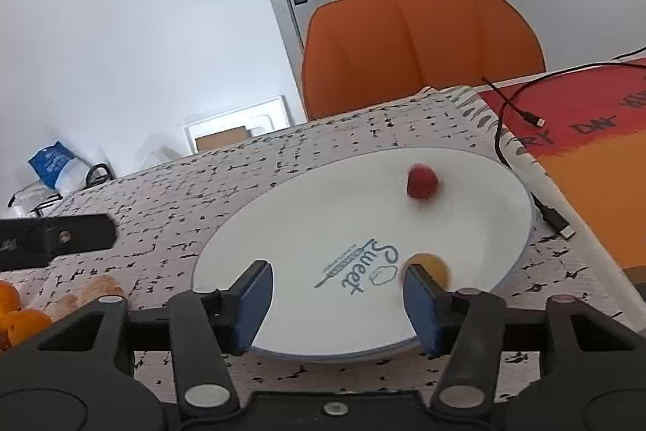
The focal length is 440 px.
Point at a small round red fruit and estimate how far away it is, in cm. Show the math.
Location: (422, 181)
Endpoints: (421, 202), (425, 165)
Size in pixels = sqrt((425 - 421)^2 + (202 - 165)^2) = 37 px
True size: about 2.6 cm
Depth = focal length * true size / size in pixels = 440 * 2.6 / 37 = 30.9 cm
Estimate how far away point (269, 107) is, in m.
1.82
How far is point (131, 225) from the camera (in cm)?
43.5
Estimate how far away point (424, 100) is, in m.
0.55
